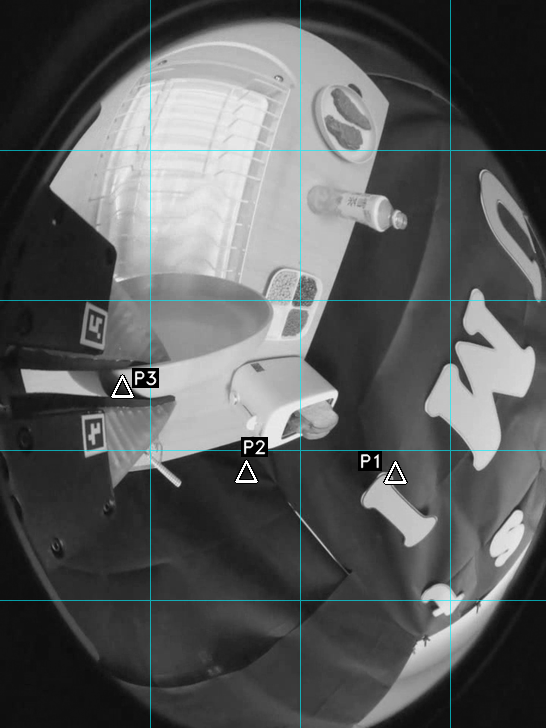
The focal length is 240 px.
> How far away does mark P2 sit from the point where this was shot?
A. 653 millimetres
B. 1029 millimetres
B
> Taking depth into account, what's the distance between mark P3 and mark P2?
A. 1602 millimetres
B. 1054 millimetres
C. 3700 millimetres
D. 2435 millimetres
B
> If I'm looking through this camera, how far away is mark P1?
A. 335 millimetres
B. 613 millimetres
B
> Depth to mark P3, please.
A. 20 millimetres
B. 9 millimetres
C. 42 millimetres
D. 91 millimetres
D
